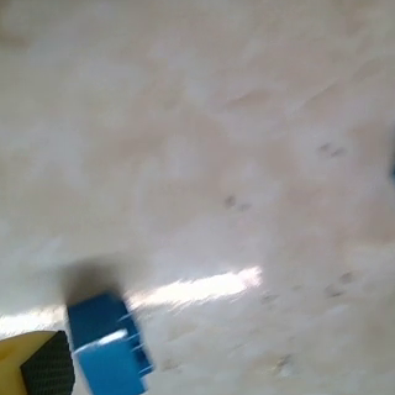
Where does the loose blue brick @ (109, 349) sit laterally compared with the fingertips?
1.9 in to the left.

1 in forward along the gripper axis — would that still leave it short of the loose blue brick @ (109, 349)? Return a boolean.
True

